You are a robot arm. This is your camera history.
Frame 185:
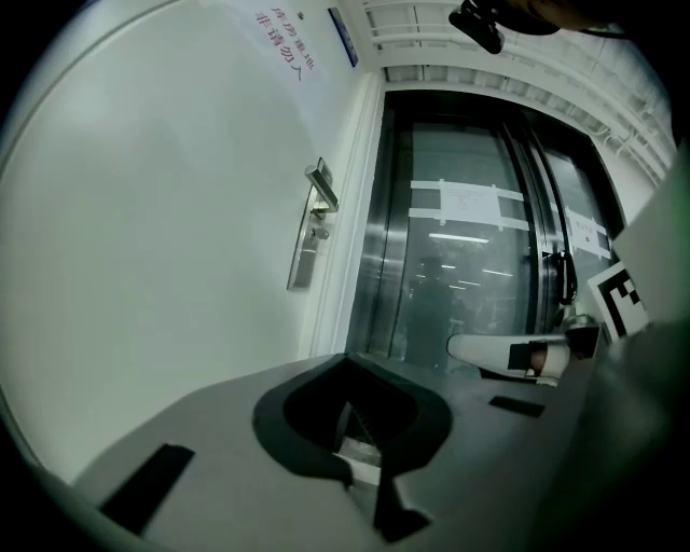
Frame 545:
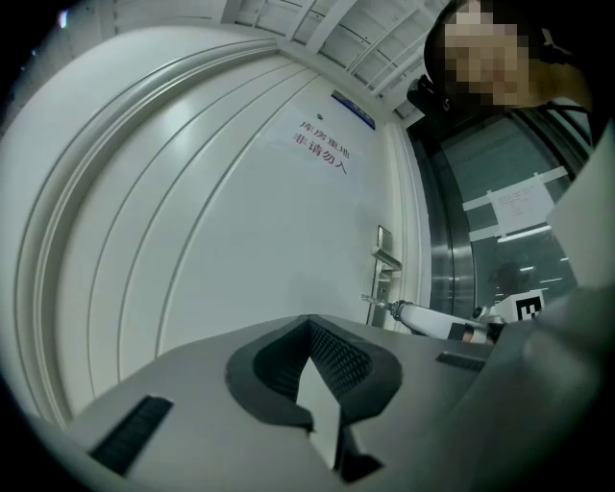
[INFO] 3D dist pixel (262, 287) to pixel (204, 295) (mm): 98
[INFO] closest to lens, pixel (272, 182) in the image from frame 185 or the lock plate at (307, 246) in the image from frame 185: pixel (272, 182) in the image from frame 185
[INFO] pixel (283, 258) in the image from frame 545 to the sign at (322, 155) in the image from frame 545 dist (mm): 310
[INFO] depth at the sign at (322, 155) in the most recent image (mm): 371
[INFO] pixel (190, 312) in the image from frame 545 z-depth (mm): 179
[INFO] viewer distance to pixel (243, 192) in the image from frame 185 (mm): 200
